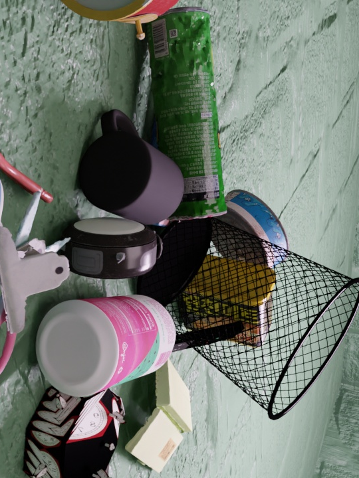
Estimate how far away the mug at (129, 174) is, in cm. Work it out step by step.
Endpoints: (92, 142), (168, 217)
Actual size ≈ 10.9 cm
Apparent size = √((168 − 92)² + (217 − 142)²) = 107 px
Focal length ≈ 610 px
Distance = focal length × actual size / apparent size = 610 × 10.9 / 107 = 62.1 cm
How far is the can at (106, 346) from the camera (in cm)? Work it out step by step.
Endpoints: (35, 344), (175, 344)
Actual size ≈ 14.2 cm
Apparent size = 175 − 35 = 140 px
Distance = focal length × actual size / apparent size = 610 × 14.2 / 140 = 61.9 cm
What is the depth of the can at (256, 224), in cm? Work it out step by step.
Endpoints: (225, 195), (286, 250)
Actual size ≈ 12.1 cm
Apparent size = √((286 − 225)² + (250 − 195)²) = 82 px
Distance = focal length × actual size / apparent size = 610 × 12.1 / 82 = 90.0 cm
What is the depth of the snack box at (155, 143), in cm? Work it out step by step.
Endpoints: (154, 114), (162, 226)
Actual size ≈ 14.0 cm
Apparent size = √((162 − 154)² + (226 − 114)²) = 112 px
Distance = focal length × actual size / apparent size = 610 × 14.0 / 112 = 76.2 cm
